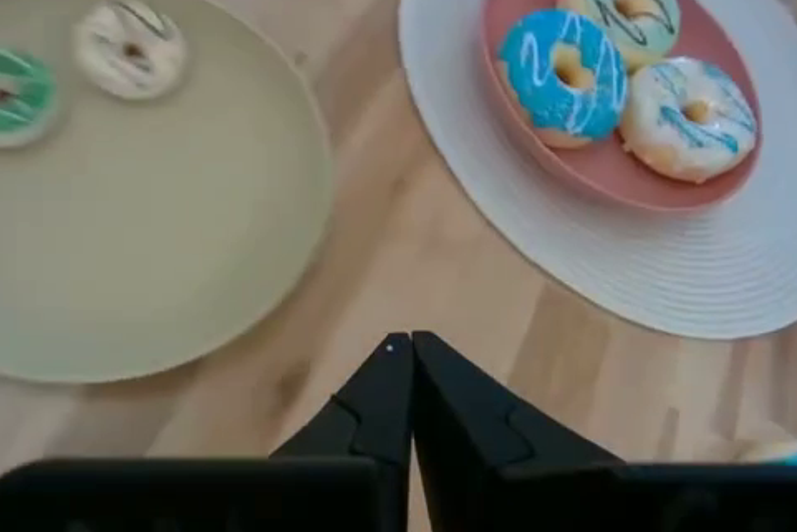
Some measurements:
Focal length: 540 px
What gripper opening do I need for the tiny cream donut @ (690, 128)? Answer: I'd say 0.080 metres.
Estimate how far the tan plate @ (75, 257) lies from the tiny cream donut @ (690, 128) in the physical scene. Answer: About 0.335 metres.
